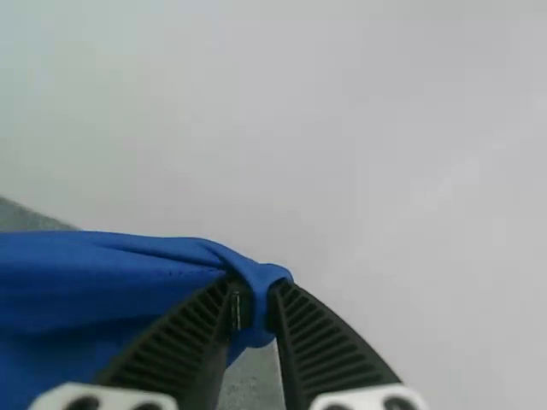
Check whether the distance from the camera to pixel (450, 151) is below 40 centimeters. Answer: no
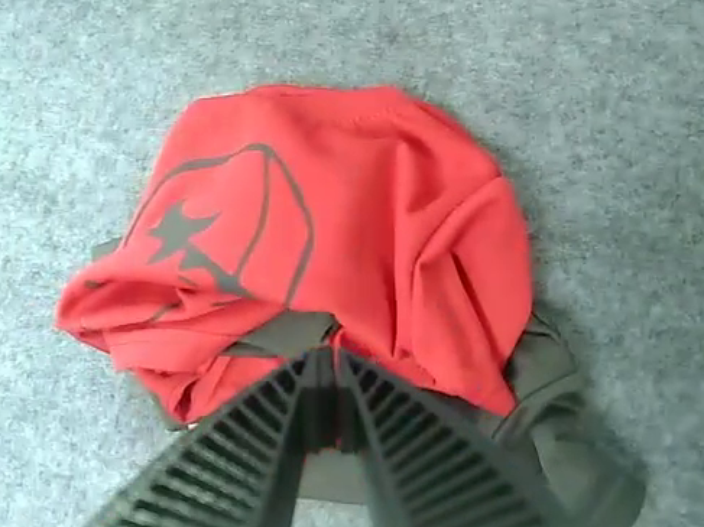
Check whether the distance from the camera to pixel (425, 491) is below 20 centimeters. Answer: yes
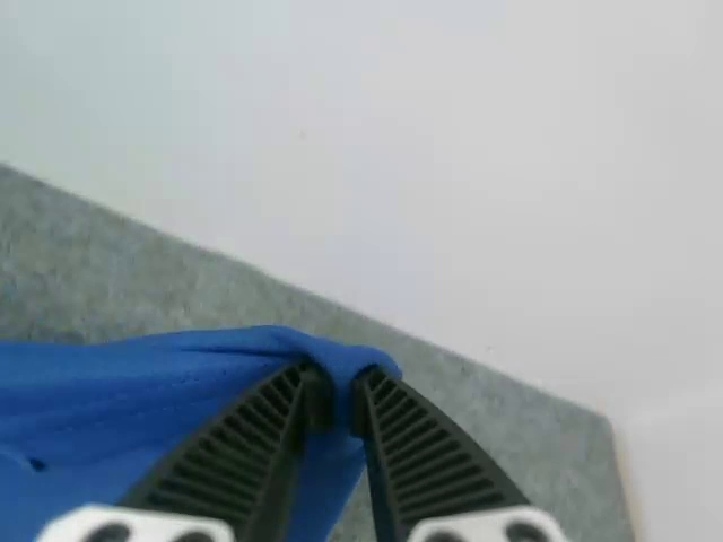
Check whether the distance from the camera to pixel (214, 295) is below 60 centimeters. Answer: yes
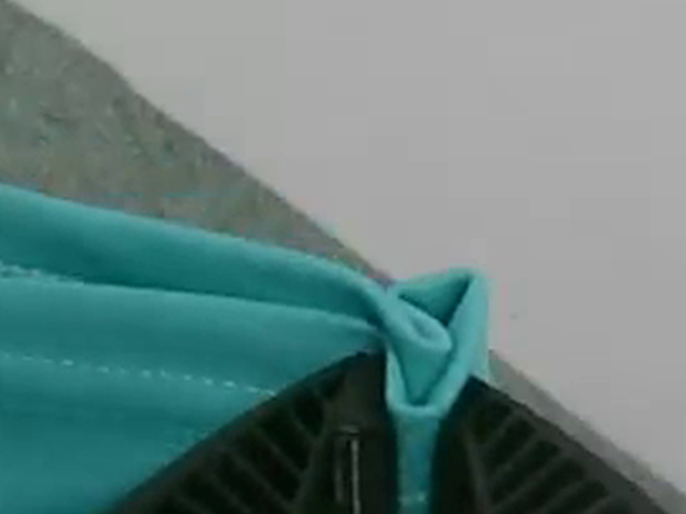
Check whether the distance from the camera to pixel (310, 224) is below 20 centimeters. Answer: no
